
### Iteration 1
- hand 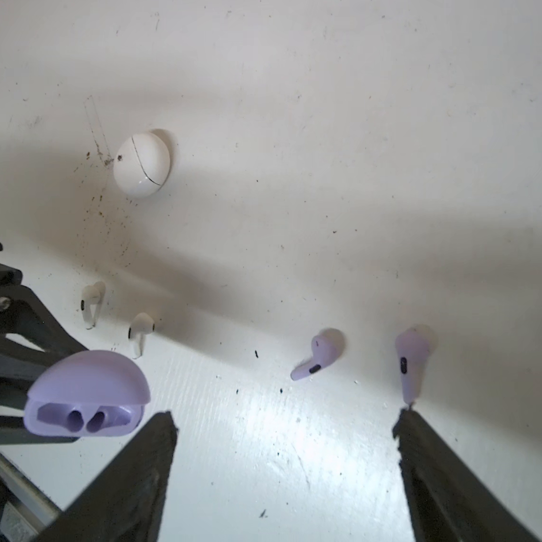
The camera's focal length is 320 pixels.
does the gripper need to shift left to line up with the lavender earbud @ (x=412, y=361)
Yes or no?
No.

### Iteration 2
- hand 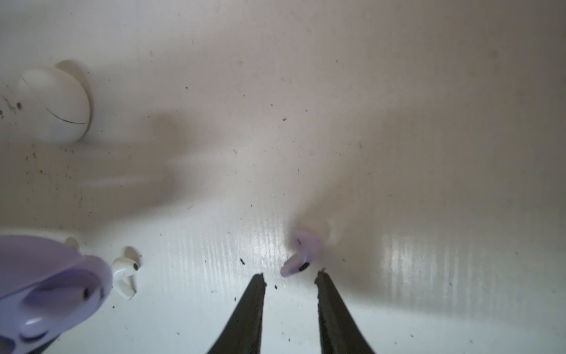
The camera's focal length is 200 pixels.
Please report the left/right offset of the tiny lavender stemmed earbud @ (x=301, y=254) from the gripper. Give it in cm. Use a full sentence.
Compared with the fingertips, the tiny lavender stemmed earbud @ (x=301, y=254) sits off to the side by 0.8 cm right.

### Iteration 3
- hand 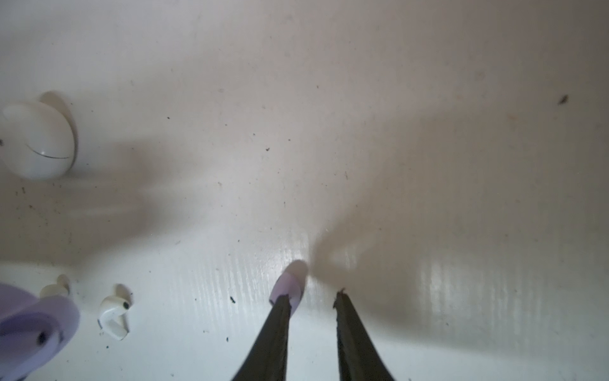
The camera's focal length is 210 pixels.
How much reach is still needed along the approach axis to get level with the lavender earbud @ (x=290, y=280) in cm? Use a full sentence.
Looking down the gripper's axis, the fingertips are behind the lavender earbud @ (x=290, y=280) by 2.0 cm.
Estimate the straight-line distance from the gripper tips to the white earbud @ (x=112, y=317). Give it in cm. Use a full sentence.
The distance from the fingertips to the white earbud @ (x=112, y=317) is 14.5 cm.

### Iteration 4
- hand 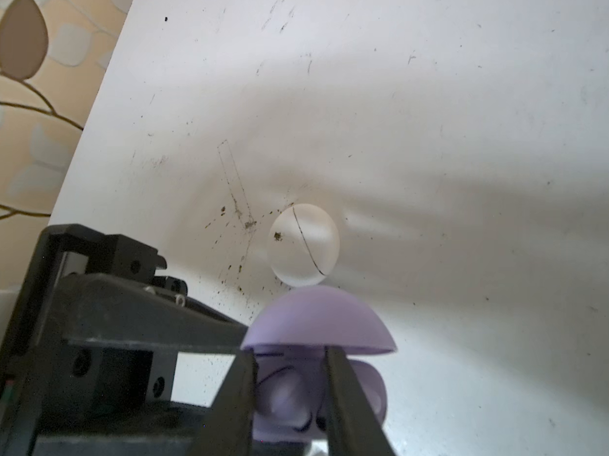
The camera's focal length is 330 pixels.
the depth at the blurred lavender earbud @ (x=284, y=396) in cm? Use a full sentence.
In camera coordinates, the blurred lavender earbud @ (x=284, y=396) has a depth of 9.1 cm.
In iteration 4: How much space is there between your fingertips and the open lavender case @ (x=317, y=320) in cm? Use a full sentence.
Measured from the fingertips, the open lavender case @ (x=317, y=320) is 1.5 cm away.
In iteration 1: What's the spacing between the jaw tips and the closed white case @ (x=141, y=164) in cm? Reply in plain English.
Straight-line range from the fingertips to the closed white case @ (x=141, y=164): 21.5 cm.
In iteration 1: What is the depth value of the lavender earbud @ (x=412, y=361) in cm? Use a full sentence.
The lavender earbud @ (x=412, y=361) is at a depth of 16.8 cm.
